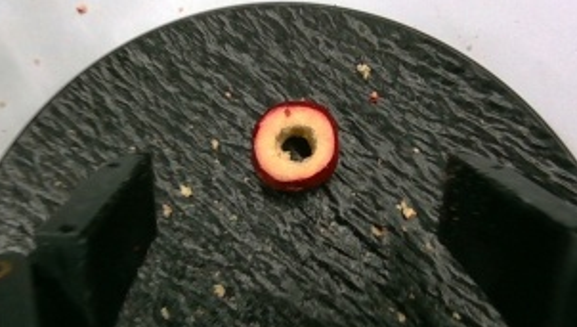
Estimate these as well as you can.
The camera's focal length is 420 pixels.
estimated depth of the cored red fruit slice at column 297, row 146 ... 0.139m.
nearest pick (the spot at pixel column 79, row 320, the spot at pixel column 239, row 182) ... The spot at pixel column 79, row 320.
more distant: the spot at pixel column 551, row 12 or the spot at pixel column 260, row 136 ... The spot at pixel column 551, row 12.
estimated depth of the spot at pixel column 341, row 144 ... 0.149m.
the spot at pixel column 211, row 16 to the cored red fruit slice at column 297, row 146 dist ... 0.061m.
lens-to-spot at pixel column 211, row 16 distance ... 0.154m.
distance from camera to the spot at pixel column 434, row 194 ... 0.142m.
